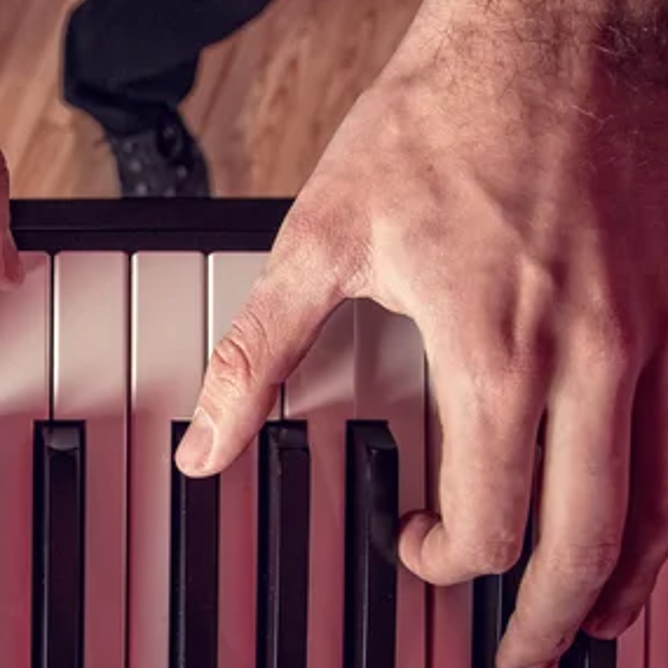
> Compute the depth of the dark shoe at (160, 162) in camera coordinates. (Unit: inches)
54.1 in
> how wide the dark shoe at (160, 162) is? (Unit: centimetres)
9.5 cm
